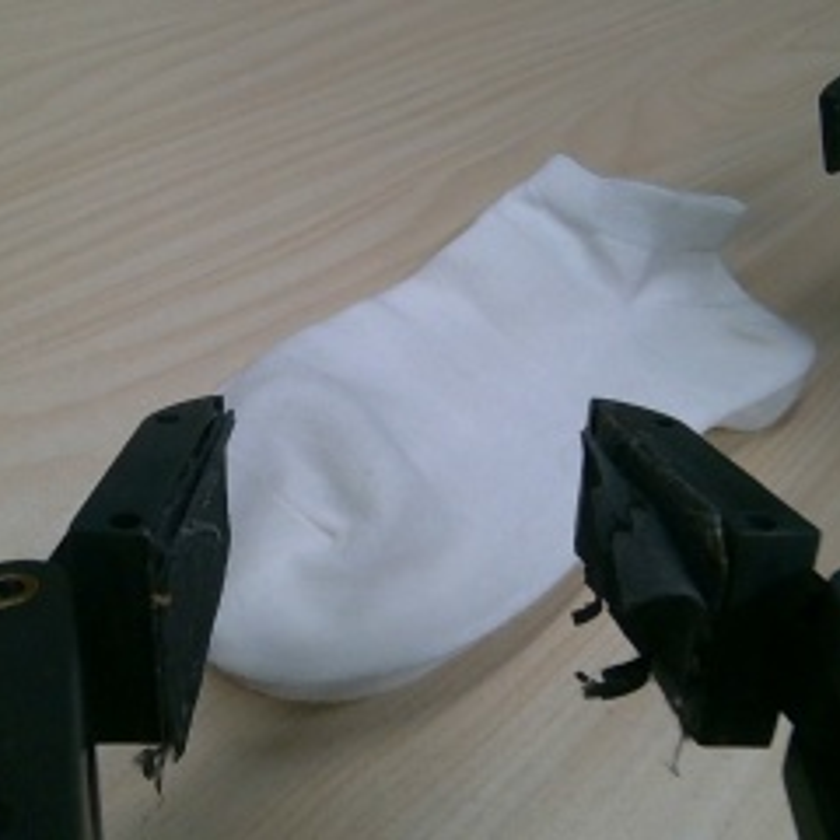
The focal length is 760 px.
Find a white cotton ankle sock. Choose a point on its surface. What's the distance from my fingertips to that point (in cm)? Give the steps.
Where the fingertips would meet: at (408, 470), depth: about 11.4 cm
White cotton ankle sock: at (411, 407), depth: about 17.5 cm
Ahead = object depth - fingertip depth = 17.5 - 11.4 = 6.1 cm
Right of the fingertips: about 0.6 cm
Down from the fingertips: about -1.0 cm
Straight-line distance = sqrt(ahead^2 + right^2 + down^2) = sqrt(6.1^2 + 0.6^2 + (-1.0)^2) = 6.2 cm
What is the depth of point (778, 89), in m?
0.326
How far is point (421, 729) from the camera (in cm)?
14.3
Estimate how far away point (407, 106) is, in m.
0.265
